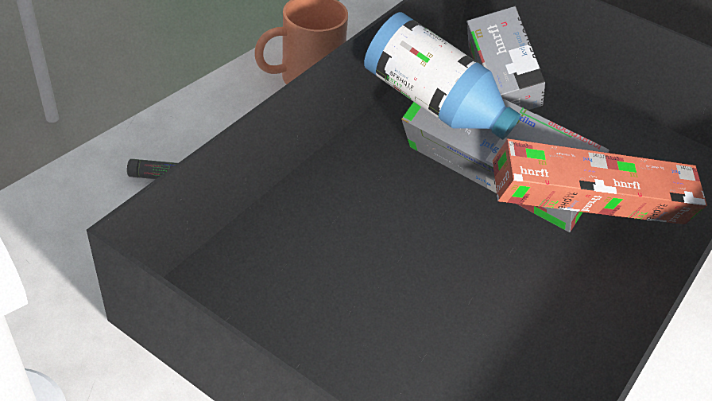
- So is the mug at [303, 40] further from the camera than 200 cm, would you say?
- no
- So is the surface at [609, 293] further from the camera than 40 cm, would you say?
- yes
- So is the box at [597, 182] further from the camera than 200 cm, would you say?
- no
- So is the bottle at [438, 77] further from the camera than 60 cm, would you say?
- yes
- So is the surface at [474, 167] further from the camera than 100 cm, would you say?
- no
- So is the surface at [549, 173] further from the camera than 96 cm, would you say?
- no
